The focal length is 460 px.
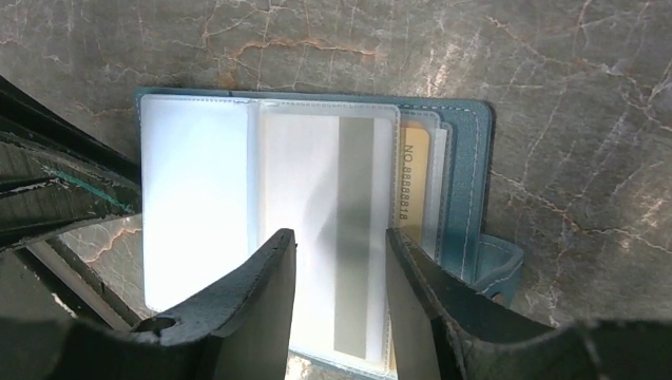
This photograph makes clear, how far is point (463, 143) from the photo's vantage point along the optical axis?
14.3cm

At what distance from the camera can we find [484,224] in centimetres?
14.4

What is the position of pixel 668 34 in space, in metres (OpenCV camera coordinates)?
(0.086, -0.040, 0.114)

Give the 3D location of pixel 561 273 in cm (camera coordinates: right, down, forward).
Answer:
(6.8, 2.5, 13.5)

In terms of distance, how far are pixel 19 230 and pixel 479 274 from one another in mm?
178

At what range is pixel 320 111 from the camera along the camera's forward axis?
16.4cm

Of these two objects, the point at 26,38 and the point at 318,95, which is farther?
the point at 26,38

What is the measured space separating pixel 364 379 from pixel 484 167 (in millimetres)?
94

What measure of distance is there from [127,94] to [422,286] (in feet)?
0.604

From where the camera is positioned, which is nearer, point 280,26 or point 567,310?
point 567,310

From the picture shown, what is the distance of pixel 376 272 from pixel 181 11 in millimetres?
136

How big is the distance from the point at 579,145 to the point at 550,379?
10.8cm

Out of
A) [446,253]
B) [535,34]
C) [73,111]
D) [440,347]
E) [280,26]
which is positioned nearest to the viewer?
[440,347]

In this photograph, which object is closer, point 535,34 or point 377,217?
point 535,34

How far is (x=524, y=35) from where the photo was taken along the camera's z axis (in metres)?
0.131

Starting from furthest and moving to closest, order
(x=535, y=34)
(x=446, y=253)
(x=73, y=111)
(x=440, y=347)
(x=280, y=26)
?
(x=73, y=111)
(x=280, y=26)
(x=446, y=253)
(x=535, y=34)
(x=440, y=347)

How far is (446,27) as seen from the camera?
14.1cm

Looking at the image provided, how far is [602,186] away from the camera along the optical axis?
0.127m

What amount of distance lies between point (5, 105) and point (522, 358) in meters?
0.204

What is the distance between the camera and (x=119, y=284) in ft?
0.802

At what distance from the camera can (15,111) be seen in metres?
0.179

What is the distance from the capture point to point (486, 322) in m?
0.074

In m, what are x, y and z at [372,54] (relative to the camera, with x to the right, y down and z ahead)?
(0.013, -0.046, 0.154)
